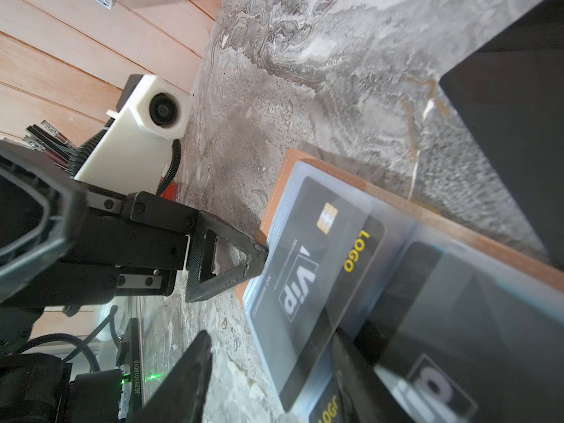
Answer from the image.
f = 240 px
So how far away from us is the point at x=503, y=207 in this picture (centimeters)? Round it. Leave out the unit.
8
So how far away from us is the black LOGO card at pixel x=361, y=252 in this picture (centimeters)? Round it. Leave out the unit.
10
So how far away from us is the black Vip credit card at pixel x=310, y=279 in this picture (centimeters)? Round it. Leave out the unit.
11
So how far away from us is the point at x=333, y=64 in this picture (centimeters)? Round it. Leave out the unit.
15
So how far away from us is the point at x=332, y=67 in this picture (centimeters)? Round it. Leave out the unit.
15
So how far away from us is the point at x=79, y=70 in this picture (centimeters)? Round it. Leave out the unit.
38
